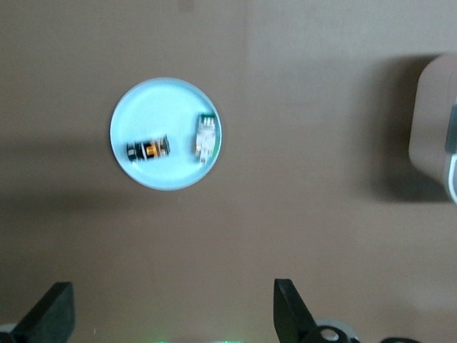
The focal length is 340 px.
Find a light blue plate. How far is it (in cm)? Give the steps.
Location: (158, 108)
Endpoints: (110, 134), (221, 134)
Apparent span = 221 - 110 = 111 px
Real span ≈ 18.6 cm
Distance = focal length * real span / apparent span = 340 * 18.6 / 111 = 57.0 cm
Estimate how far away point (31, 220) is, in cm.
61.9
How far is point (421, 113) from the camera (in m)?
0.533
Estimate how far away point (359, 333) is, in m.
0.678
